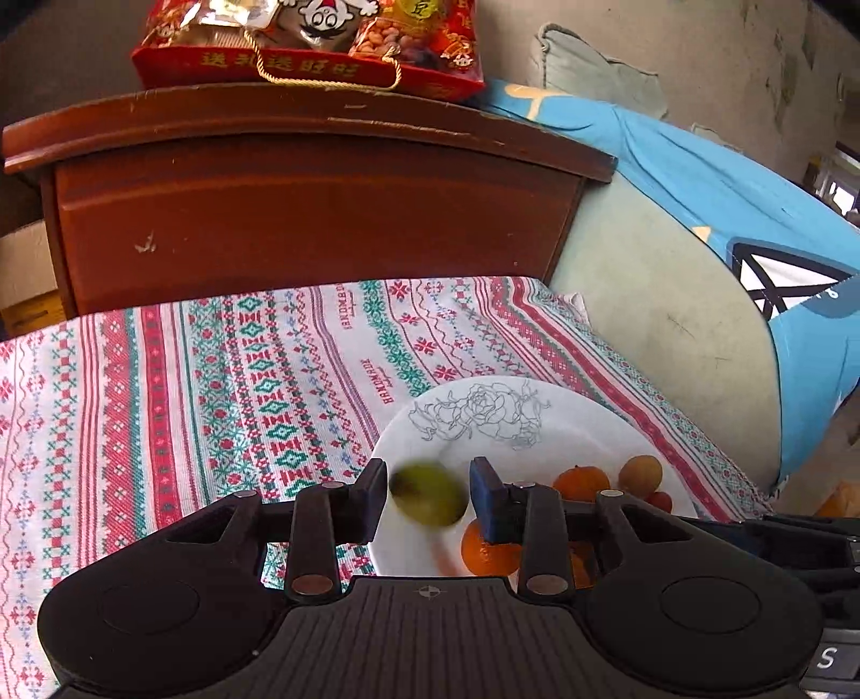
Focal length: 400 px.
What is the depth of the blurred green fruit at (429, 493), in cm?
16.2
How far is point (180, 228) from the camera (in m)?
0.209
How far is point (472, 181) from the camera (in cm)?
29.7
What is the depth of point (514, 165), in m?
0.304
